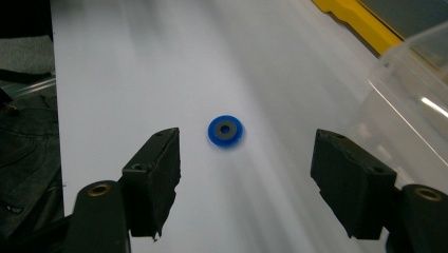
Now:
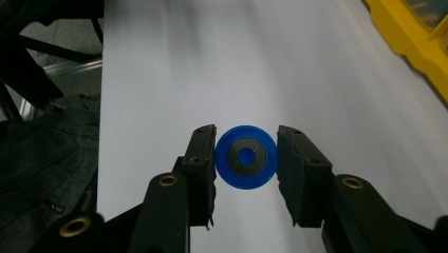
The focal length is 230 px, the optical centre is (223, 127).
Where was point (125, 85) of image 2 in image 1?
[81, 70]
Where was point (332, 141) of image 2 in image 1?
[282, 84]
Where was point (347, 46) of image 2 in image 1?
[283, 10]
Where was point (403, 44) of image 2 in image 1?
[326, 0]
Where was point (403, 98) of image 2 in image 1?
[334, 43]
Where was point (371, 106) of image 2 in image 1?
[310, 53]
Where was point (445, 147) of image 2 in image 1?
[371, 73]
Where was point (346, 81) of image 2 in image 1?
[286, 36]
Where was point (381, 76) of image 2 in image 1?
[315, 28]
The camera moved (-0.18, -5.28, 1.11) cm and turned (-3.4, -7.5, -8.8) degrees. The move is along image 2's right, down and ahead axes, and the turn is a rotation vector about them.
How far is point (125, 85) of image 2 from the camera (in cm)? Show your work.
Same point in image 1: (81, 70)
Lens distortion: small
Corrected for the turn = (81, 70) rotated by (3.4, 7.5, 8.8) degrees = (128, 42)
Disparity in y = 42 - 85 = -43 px
Pixels from centre = 42 - 127 = -85 px
Depth = (focal length * move down - pixels from centre * move ahead) / disparity = (230 * (-5.28) - (-85) * 1.11) / (-43) = (-1214.4 - (-94.35)) / (-43) = -1120.05 / (-43) = 26.0 cm
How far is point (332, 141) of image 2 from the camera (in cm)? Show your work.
Same point in image 1: (282, 84)
Lens distortion: small
Corrected for the turn = (282, 84) rotated by (3.4, 7.5, 8.8) degrees = (324, 80)
Disparity in y = 80 - 141 = -61 px
Pixels from centre = 80 - 127 = -47 px
Depth = (focal length * move down - pixels from centre * move ahead) / disparity = (230 * (-5.28) - (-47) * 1.11) / (-61) = (-1214.4 - (-52.17)) / (-61) = -1162.23 / (-61) = 19.1 cm
